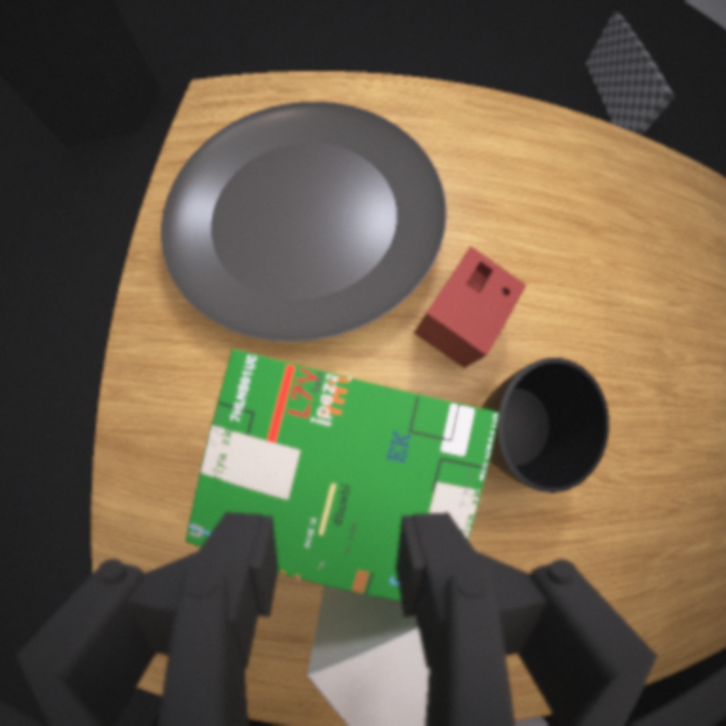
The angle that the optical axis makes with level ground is 80°.
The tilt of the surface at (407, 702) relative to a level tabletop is 0°.
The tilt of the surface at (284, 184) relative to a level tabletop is 0°.
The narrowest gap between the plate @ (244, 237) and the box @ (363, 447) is 0.046 metres.
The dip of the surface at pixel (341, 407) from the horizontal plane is 0°.
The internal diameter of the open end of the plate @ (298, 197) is 0.274 metres.
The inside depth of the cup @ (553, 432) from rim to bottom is 0.078 metres.
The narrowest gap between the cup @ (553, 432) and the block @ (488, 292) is 0.024 metres.
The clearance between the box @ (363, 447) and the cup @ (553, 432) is 0.055 metres.
